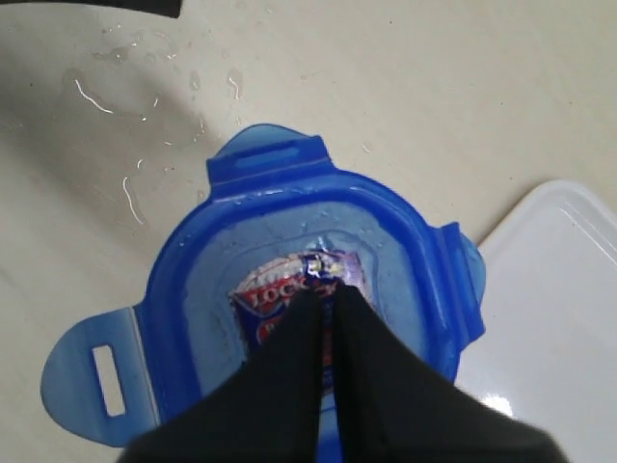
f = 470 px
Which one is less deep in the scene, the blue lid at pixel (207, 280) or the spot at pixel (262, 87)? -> I'd say the blue lid at pixel (207, 280).
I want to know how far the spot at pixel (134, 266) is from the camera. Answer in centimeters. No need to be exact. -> Depth: 29 centimeters.
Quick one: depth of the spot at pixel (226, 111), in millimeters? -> Close to 308 millimeters.
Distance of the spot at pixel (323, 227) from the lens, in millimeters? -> Somewhere near 129 millimeters.
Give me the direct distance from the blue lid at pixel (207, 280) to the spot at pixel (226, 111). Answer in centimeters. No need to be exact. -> That's roughly 20 centimeters.
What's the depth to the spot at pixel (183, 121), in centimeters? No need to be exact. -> 30 centimeters from the camera.
